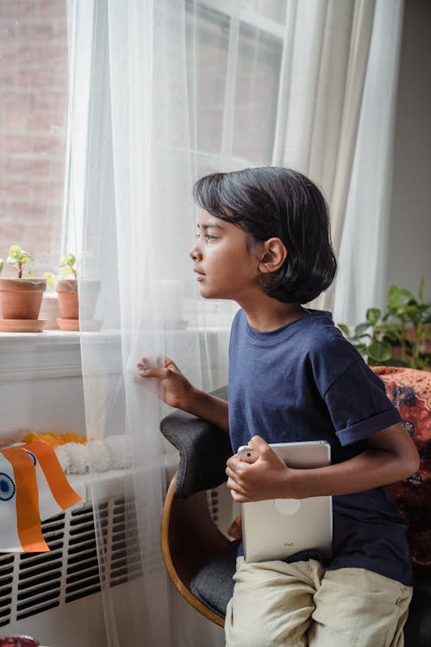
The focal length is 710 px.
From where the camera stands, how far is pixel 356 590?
4.16 feet

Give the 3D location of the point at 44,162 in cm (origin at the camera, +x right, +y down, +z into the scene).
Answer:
(-46, -43, 190)

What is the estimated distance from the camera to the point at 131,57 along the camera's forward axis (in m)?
1.59

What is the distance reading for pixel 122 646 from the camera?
5.59 ft

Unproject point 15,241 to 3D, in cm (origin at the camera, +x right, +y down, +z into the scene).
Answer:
(-53, -22, 187)

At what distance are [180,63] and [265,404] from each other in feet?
2.79

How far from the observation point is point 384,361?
2408 millimetres

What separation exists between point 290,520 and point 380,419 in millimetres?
265

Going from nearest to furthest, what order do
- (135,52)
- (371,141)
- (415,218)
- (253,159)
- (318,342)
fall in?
1. (318,342)
2. (135,52)
3. (253,159)
4. (371,141)
5. (415,218)

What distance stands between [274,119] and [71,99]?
74 cm

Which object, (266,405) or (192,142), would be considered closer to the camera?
(266,405)

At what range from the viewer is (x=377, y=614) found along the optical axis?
125 centimetres

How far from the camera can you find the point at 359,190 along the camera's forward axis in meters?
2.50

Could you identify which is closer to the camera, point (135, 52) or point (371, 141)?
point (135, 52)

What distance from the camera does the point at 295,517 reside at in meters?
1.34

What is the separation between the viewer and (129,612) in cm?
173

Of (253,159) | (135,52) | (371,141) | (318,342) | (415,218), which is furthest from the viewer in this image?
(415,218)

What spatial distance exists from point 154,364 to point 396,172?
1719 millimetres

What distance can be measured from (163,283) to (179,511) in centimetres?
55

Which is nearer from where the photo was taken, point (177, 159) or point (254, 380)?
point (254, 380)

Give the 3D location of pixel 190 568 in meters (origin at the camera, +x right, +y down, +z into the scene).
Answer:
(-0.06, 0.56, 1.60)

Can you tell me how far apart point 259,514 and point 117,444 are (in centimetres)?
47

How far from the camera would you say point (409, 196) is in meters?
3.01
